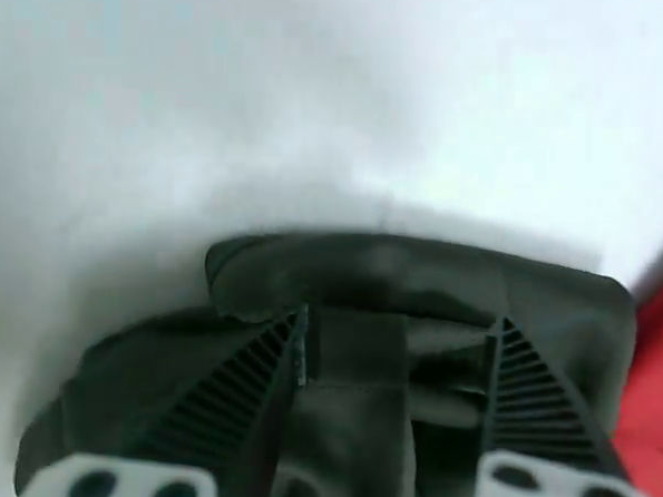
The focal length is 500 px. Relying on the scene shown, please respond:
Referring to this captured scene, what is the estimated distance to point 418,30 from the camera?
14.7cm

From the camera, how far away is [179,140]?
15.9 centimetres

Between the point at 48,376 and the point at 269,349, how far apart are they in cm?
11.8

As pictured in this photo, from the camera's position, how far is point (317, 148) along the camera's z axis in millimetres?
159

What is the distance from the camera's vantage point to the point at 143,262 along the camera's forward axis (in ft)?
0.564

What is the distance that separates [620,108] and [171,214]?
14.5 cm

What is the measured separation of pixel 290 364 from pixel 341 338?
0.056 ft

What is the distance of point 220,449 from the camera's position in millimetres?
86

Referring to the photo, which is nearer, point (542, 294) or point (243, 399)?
point (243, 399)

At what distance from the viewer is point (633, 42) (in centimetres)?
14.7

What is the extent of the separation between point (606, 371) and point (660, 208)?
0.056m

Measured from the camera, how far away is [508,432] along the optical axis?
8.5 cm

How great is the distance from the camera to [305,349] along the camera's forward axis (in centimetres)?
12.4

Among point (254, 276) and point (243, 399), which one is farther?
point (254, 276)

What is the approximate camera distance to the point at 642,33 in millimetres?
146

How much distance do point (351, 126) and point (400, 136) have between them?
0.016m

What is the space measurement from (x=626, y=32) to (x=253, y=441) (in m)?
0.152

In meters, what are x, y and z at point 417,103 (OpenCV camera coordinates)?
(0.026, -0.045, 0.154)

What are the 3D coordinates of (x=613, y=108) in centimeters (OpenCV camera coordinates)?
(8.7, -4.3, 15.3)

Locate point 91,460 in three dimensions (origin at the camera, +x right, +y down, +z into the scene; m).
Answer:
(-0.036, 0.032, 0.076)
